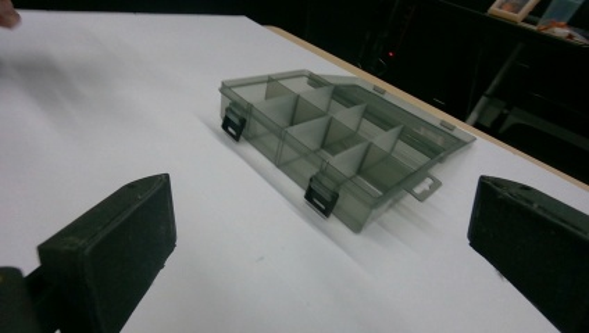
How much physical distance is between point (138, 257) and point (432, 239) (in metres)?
0.238

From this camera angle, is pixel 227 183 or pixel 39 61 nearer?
pixel 227 183

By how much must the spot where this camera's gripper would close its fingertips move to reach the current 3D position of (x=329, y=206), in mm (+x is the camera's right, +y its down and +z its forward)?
(18, 24, 117)

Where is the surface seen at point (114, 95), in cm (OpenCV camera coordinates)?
(-19.1, -7.6, 31.9)

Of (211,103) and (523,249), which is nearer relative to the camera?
(523,249)

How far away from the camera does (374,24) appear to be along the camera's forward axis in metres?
1.723

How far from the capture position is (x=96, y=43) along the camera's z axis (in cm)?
41.1

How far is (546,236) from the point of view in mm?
66

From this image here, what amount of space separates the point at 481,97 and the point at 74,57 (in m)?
1.756

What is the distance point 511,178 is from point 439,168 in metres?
0.095

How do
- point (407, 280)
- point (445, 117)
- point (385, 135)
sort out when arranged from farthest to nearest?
point (445, 117) → point (385, 135) → point (407, 280)

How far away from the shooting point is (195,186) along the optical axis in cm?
24.0

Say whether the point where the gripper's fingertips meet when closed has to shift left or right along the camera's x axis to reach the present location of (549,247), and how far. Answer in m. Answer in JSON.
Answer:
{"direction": "right", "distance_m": 0.047}

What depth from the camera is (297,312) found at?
0.581ft

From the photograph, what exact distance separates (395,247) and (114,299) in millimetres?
210

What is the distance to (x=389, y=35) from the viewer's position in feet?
5.760

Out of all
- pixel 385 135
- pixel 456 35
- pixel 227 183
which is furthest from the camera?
pixel 456 35

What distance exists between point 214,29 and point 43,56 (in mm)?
294

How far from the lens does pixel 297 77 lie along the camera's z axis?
1.224 ft

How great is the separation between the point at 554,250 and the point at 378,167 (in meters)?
0.212

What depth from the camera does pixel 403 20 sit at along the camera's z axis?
167.7cm

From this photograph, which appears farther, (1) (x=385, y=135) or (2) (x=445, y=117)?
(2) (x=445, y=117)

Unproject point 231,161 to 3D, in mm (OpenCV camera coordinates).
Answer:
(-57, -4, 274)

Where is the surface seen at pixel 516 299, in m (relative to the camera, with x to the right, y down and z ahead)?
(0.162, 0.097, 0.218)

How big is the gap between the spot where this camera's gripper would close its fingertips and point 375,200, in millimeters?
109

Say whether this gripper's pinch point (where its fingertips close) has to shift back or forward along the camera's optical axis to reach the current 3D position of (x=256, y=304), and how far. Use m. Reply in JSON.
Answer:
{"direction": "forward", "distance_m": 0.064}

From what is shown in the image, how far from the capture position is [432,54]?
154.5 centimetres
